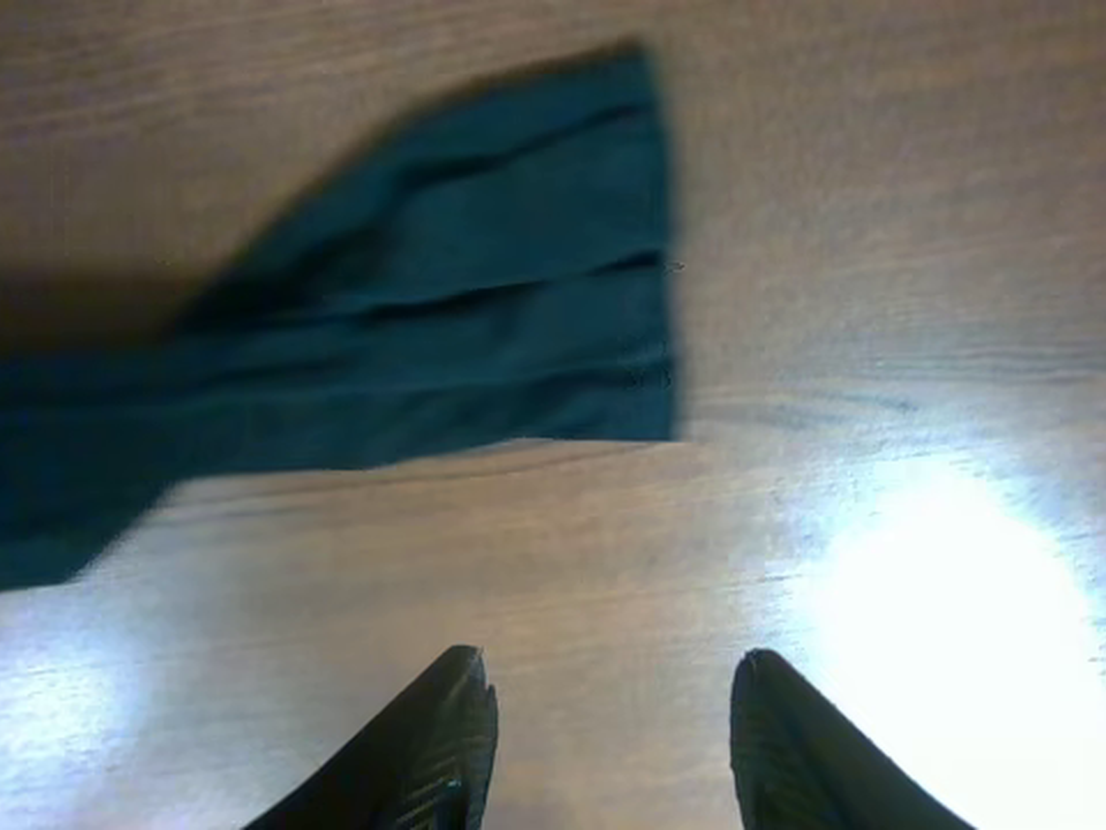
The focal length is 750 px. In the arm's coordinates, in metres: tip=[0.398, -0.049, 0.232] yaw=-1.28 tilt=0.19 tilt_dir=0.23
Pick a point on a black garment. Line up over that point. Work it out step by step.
Black garment: at (436, 321)
Spot straight below the gripper: (607, 363)
Offset right in the image ≈ -0.073 m
Offset up in the image ≈ 0.019 m
Image right, in the arm's axes = (cos(yaw), sin(yaw)) = (cos(-1.28), sin(-1.28)) = (0.287, -0.958)
Image up, in the arm's axes = (-sin(yaw), cos(yaw)) = (0.958, 0.287)
Move = offset right * image right + offset up * image up = -0.073 * (0.287, -0.958) + 0.019 * (0.958, 0.287) = (-0.003, 0.075) m
Goal = tip + move = (0.398, -0.049) + (-0.003, 0.075) = (0.395, 0.026) m
Length of the move = sqrt((-0.003)^2 + 0.075^2) = 0.075 m
Lined up before moving (within 0.02 m)? 0.075 >= 0.02, so no
